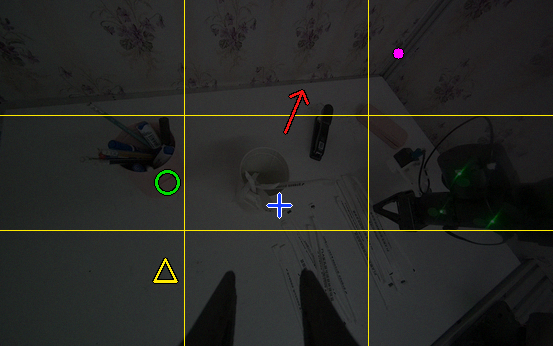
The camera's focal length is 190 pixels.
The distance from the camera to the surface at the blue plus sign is 44.9 centimeters.
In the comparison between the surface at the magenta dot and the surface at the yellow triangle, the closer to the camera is the surface at the yellow triangle.
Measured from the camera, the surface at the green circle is 35.6 centimeters away.
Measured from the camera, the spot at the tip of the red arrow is 63.9 centimeters away.
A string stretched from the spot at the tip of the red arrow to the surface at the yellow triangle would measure 58.1 centimeters.
